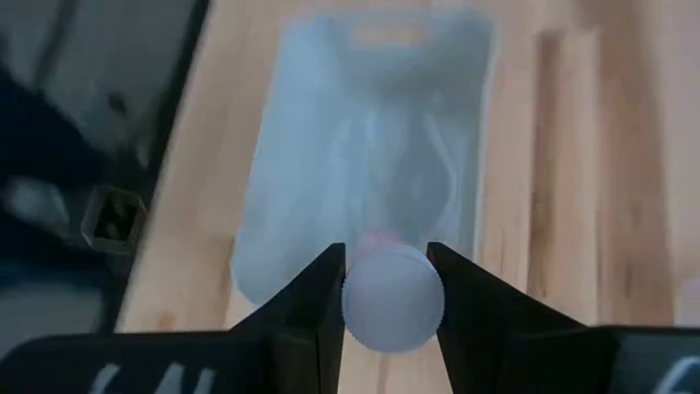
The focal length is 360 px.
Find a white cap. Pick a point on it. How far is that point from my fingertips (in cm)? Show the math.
Where the fingertips would meet: pixel (392, 256), depth ~ 10.9 cm
White cap: pixel (392, 288), depth ~ 8.8 cm
Forward = object depth - fingertip depth = 8.8 - 10.9 = -2.1 cm
Right of the fingertips ~ -0.2 cm
Down from the fingertips ~ 0.4 cm
Distance = sqrt(forward**2 + right**2 + down**2) = sqrt((-2.1)**2 + (-0.2)**2 + 0.4**2) = 2.1 cm
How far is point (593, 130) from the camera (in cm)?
26.2
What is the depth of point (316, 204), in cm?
28.6
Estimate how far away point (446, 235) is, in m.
0.26
